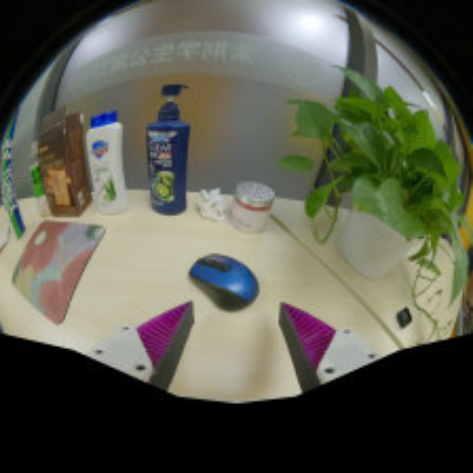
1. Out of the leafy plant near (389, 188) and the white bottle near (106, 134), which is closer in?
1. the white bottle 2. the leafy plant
2
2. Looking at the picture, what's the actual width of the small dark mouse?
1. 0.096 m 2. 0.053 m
2
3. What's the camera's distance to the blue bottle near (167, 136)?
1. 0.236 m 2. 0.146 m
1
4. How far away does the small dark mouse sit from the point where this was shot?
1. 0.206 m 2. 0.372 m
1
